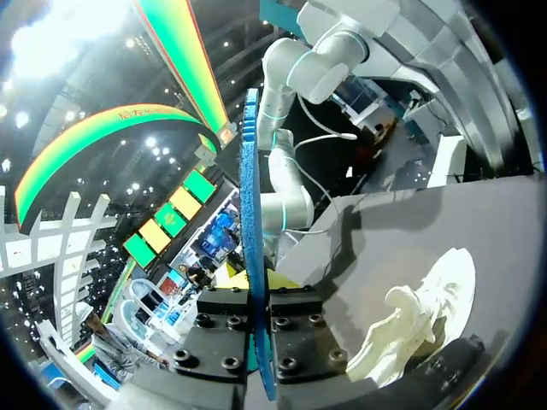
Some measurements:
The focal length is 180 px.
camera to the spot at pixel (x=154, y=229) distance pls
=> 6.47 meters
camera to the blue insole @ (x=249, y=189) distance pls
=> 0.09 meters
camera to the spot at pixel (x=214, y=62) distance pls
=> 3.89 meters
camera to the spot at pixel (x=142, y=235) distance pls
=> 6.21 meters
